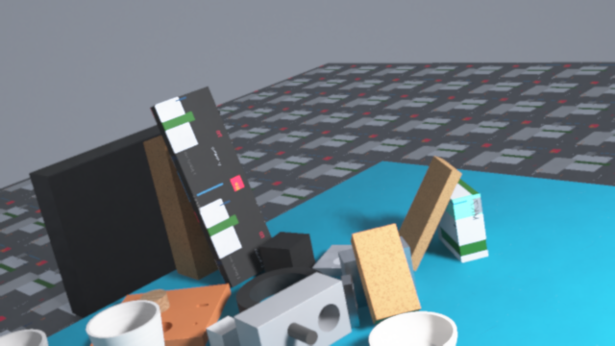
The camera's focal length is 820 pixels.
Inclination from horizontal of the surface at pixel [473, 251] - 90°
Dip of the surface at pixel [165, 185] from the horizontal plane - 90°
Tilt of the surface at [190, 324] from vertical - 89°
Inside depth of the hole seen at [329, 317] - 2.8cm
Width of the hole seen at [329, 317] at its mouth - 3.1cm
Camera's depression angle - 18°
